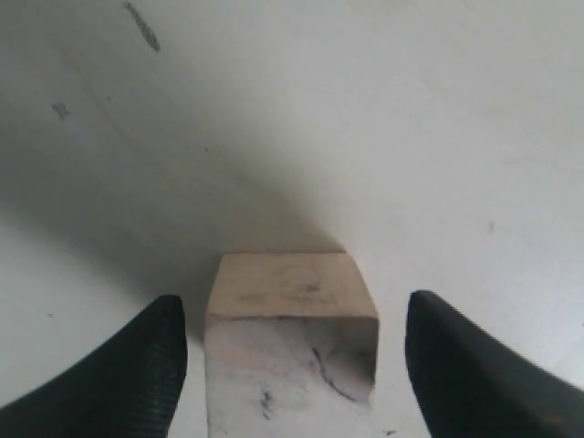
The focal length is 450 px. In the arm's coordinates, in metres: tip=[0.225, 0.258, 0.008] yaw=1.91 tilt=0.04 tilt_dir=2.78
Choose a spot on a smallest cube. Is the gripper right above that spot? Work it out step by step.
Smallest cube: pixel (292, 328)
Where the gripper would land: (296, 328)
Gap right in the picture ≈ -0.002 m
Gap up in the picture ≈ 0.009 m
Picture right, in the arm's axes = (cos(yaw), sin(yaw)) = (cos(1.91), sin(1.91)) = (-0.333, 0.943)
Picture up, in the arm's axes = (-sin(yaw), cos(yaw)) = (-0.943, -0.333)
Move = gap right * picture right + gap up * picture up = -0.002 * (-0.333, 0.943) + 0.009 * (-0.943, -0.333) = (-0.008, -0.005) m
New position = tip + move = (0.225, 0.258) + (-0.008, -0.005) = (0.217, 0.253) m
Distance to move = sqrt((-0.008)^2 + (-0.005)^2) = 0.009 m
Lined up (within 0.02 m)? 0.009 < 0.02, so yes
